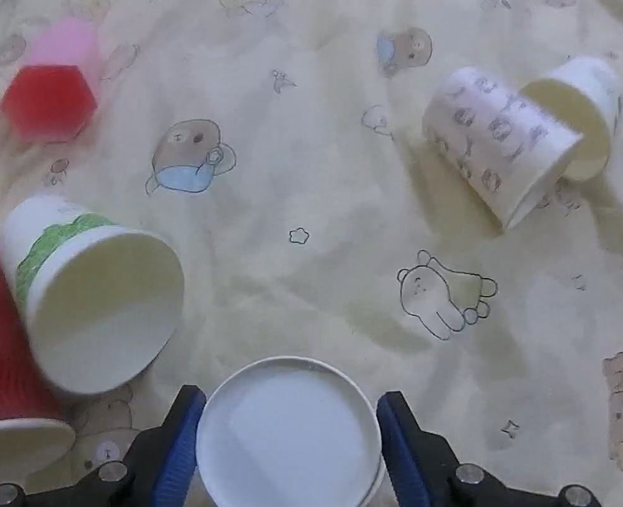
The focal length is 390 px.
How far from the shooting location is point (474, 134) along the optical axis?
171 millimetres

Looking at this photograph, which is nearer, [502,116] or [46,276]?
[46,276]

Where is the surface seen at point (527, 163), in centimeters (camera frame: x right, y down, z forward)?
(9.7, -4.3, 15.3)

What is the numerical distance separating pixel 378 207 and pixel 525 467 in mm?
150

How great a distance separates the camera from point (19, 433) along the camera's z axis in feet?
0.364

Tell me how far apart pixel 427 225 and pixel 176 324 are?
132mm

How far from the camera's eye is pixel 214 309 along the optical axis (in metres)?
0.175

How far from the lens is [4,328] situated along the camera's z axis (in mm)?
121

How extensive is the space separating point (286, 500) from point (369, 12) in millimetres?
316

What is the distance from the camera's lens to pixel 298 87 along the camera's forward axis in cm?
23.1

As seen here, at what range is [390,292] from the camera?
180 millimetres

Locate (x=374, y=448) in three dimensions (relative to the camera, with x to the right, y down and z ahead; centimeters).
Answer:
(1.6, 4.8, 8.6)

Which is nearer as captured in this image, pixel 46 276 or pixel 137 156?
pixel 46 276

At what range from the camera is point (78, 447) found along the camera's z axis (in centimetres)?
13.8

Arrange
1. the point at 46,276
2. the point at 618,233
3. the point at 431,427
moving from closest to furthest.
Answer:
the point at 46,276, the point at 431,427, the point at 618,233

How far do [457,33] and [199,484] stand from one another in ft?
1.096

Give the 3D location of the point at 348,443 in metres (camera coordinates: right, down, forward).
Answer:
(0.010, 0.046, 0.086)

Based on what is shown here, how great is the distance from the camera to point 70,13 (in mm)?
252

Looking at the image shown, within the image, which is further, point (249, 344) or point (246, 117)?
point (246, 117)

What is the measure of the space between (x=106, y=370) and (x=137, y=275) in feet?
0.146

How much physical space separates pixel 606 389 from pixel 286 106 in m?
0.248

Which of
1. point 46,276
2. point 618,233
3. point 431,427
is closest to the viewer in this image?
point 46,276

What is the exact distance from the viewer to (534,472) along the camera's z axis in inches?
5.55
